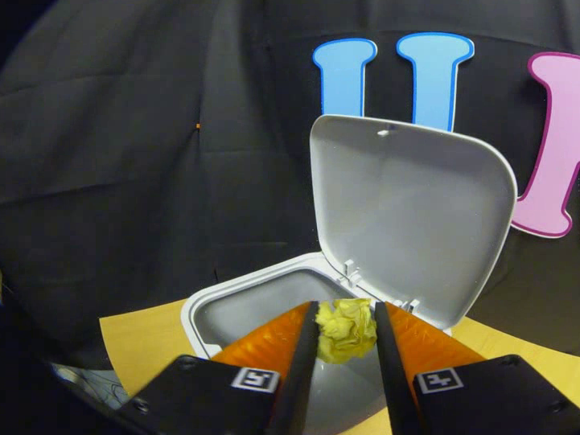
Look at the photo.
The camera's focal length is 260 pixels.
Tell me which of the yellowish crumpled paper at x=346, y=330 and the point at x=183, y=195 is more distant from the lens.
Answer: That's the point at x=183, y=195.
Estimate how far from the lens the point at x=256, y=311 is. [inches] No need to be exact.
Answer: Approximately 12 in.
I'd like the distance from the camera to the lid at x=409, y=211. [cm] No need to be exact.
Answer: Estimated at 20 cm.
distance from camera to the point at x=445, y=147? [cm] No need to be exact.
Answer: About 14 cm from the camera.
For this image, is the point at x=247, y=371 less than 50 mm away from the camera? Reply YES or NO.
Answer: NO
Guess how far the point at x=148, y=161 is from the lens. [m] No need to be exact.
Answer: Roughly 0.68 m from the viewpoint.
